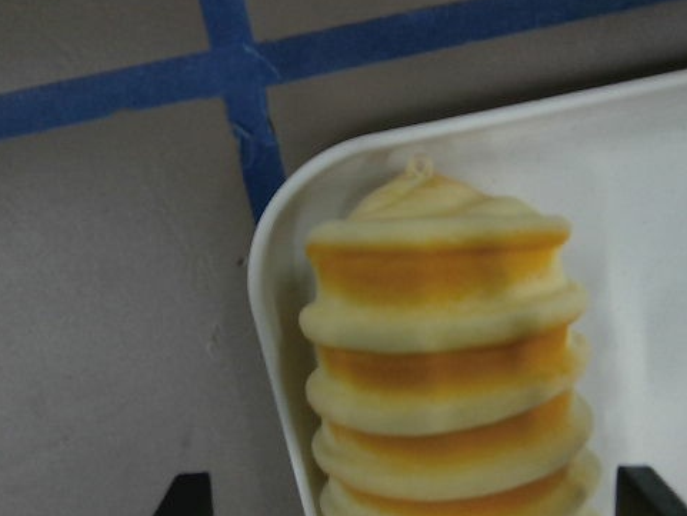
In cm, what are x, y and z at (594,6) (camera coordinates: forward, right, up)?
(15.5, 5.9, 6.0)

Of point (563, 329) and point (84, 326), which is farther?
point (84, 326)

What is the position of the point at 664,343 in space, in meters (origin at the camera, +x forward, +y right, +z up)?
(0.179, 0.087, -0.023)

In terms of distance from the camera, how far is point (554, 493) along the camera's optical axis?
0.142 meters

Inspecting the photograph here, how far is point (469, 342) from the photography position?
5.10 inches

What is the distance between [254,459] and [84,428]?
0.045 metres

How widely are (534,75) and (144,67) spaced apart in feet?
0.301

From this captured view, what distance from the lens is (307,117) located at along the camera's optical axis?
0.518 ft

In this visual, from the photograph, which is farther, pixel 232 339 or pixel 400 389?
pixel 232 339

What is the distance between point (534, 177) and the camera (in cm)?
16.2

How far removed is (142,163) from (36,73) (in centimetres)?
3.0

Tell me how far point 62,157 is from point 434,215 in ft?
0.290

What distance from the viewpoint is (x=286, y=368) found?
166 millimetres

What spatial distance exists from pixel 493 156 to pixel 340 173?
3.7 centimetres

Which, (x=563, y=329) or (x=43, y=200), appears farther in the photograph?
(x=43, y=200)

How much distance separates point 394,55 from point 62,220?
0.089m

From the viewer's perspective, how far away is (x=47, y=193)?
159mm

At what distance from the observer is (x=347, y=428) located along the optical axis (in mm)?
143

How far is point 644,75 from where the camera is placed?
0.160 m

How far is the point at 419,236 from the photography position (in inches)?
5.14

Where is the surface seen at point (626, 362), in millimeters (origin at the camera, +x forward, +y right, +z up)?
(180, 77, -28)
